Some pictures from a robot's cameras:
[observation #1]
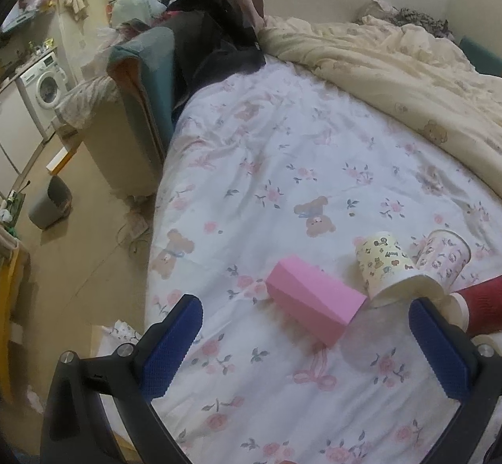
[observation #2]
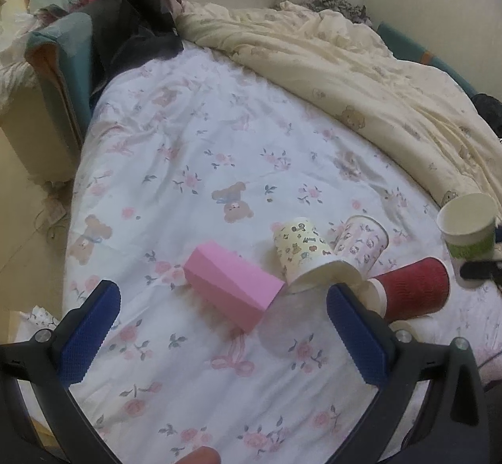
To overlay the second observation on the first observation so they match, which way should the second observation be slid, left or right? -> right
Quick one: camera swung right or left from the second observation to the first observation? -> left
